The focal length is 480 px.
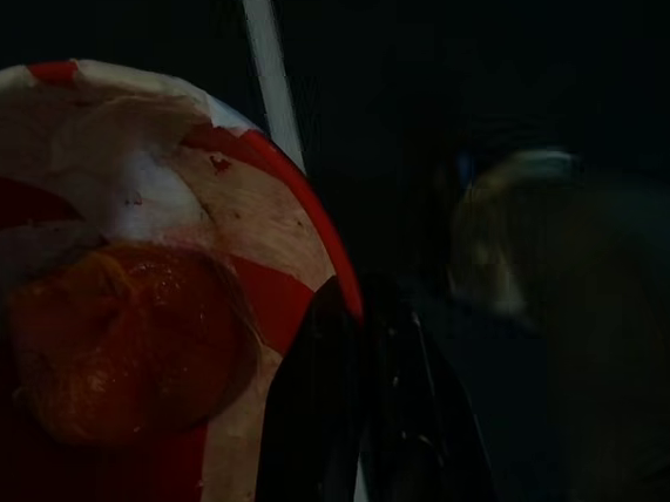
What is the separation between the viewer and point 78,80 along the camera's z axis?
0.076 metres

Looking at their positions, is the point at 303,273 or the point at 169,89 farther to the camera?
the point at 303,273

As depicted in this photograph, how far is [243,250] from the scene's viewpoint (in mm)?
144

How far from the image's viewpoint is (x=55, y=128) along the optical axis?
0.340 feet

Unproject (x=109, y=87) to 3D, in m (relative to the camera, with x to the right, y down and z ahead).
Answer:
(-0.038, -0.028, 0.079)

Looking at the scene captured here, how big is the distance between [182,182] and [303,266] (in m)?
0.043

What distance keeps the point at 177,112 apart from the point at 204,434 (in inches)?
4.11

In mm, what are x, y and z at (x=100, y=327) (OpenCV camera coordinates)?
(-65, 21, 130)

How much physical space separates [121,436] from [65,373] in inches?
0.97

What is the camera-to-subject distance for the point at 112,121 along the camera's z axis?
0.345 ft

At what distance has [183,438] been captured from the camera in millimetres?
150

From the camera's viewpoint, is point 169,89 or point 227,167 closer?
point 169,89

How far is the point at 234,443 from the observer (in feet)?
0.485

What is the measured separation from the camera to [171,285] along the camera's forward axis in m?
0.135

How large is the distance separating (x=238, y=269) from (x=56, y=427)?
68 millimetres

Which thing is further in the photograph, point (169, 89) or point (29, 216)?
point (29, 216)

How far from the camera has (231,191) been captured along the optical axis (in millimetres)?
130
